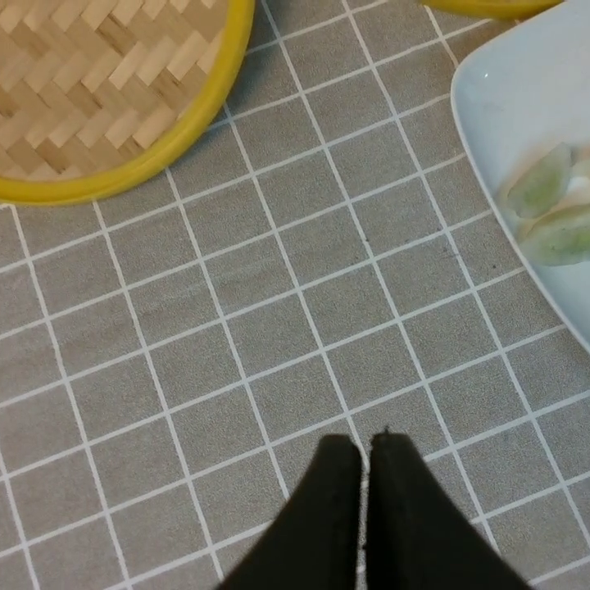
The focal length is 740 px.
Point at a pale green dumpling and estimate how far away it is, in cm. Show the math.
Position in the image: (536, 193)
Edge pixels: (516, 213), (572, 157)
Span in pixels = sqrt((572 - 516)**2 + (213 - 157)**2) = 79 px
True span ~ 4.5 cm
Depth = focal length * true span / span in pixels = 740 * 4.5 / 79 = 42.2 cm
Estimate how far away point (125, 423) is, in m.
0.418
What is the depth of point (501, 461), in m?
0.406
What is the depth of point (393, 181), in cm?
44.5
